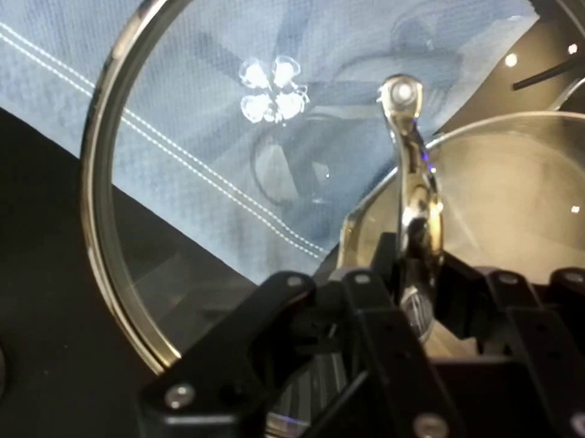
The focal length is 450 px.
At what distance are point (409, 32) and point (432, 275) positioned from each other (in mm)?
283

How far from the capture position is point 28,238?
0.460m

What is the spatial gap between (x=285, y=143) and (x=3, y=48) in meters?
0.264

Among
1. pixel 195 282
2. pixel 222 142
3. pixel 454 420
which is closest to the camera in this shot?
pixel 454 420

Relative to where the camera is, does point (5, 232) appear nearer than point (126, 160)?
No

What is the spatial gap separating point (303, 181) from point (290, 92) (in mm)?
77

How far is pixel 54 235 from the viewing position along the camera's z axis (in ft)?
1.491

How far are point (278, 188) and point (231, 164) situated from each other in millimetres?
47

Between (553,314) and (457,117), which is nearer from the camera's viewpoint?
(553,314)

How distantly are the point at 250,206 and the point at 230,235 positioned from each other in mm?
35

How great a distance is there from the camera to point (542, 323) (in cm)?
9.3

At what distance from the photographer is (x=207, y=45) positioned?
1.266 feet

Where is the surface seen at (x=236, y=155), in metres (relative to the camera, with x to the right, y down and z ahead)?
(-0.049, -0.057, 0.405)

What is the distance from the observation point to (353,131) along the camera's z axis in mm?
380

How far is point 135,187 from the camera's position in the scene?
0.424m

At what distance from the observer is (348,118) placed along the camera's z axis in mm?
379

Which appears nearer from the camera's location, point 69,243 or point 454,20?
point 454,20

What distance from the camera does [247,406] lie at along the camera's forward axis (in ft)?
0.285

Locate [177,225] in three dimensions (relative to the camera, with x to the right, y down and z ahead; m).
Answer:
(-0.108, 0.007, 0.431)

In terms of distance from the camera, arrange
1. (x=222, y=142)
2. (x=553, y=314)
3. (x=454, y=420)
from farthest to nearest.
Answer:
(x=222, y=142) > (x=553, y=314) > (x=454, y=420)

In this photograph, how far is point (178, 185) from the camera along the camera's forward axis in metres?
0.419

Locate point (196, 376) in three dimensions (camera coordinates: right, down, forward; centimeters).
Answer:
(-1.9, 3.1, 9.1)

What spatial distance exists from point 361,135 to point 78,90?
0.256 m
